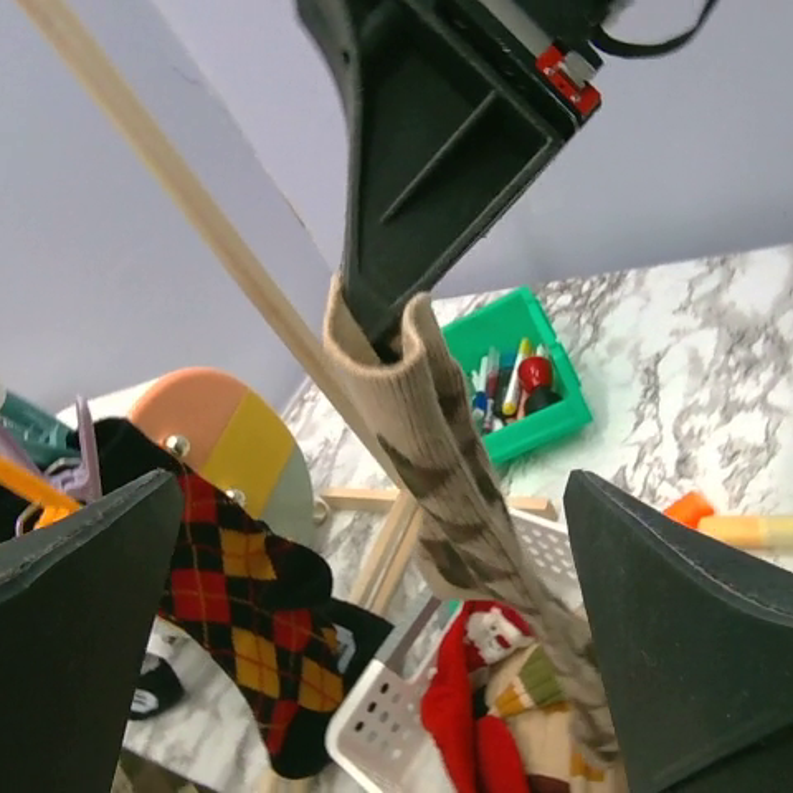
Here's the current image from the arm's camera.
Question: How far apart are the fingertips and the sock at (413, 400)? Answer in m.
Answer: 0.026

Question: Is the white basket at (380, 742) inside 0.2 m of the manipulator's finger tips? (Y/N)
Answer: N.

